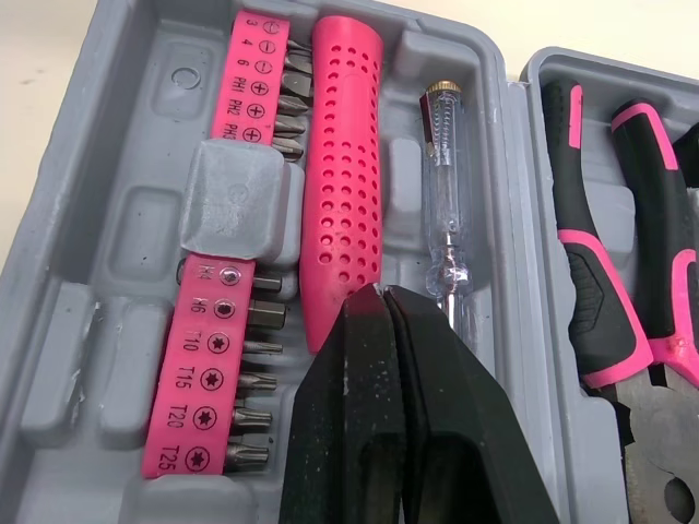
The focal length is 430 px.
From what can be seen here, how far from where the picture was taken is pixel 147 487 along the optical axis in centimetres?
8.5

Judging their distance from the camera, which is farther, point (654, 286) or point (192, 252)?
point (654, 286)

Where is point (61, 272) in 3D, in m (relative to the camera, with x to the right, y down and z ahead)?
(-0.065, 0.001, 0.096)

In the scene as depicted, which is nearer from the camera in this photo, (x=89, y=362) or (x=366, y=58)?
(x=89, y=362)

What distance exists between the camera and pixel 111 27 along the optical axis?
0.380 ft

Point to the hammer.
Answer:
[346,164]

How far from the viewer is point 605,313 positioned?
0.118 meters

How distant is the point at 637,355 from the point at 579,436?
0.091 feet

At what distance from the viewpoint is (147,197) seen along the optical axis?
0.113 m

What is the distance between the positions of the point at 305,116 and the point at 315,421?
9.5 centimetres

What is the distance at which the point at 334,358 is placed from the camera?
7.2 centimetres

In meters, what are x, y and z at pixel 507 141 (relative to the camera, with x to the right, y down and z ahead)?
(0.047, -0.038, 0.129)

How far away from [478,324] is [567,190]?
0.181 feet

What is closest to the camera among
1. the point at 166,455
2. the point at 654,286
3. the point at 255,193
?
the point at 166,455

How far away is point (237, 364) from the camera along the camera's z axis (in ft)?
0.316

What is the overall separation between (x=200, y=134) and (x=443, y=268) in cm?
7.9

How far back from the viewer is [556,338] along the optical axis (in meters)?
0.113

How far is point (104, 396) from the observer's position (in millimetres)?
92
